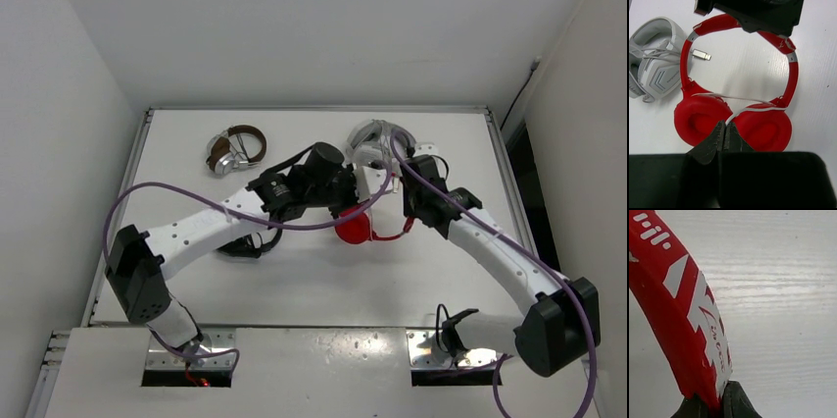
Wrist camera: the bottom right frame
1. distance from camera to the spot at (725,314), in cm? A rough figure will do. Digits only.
30
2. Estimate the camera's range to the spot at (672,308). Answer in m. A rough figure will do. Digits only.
0.10
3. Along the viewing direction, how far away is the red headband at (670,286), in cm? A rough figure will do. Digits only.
10
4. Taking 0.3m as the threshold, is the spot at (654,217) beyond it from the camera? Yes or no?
No
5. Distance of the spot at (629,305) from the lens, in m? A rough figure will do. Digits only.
0.29
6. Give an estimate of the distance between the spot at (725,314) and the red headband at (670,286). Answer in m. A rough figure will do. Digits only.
0.19
